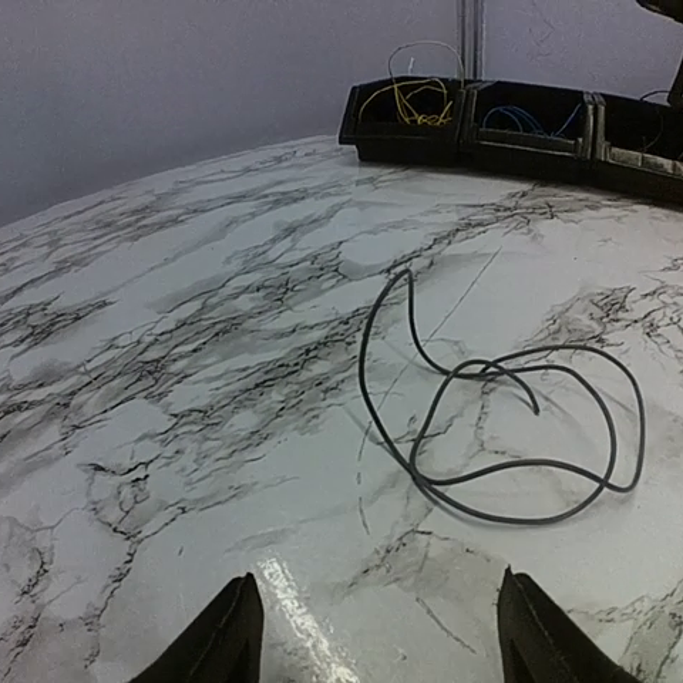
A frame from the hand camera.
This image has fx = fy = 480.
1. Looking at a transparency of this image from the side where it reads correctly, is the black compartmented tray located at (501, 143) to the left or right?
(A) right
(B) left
A
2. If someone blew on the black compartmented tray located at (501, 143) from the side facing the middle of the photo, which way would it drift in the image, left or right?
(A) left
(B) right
B
